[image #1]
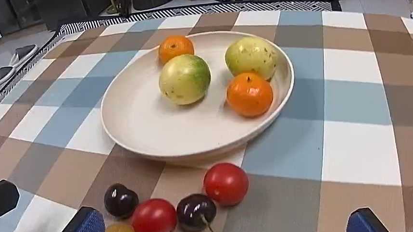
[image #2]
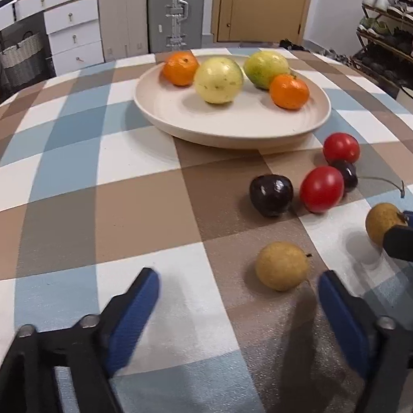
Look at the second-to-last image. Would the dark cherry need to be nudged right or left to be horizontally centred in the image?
right

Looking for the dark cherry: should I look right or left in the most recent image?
right

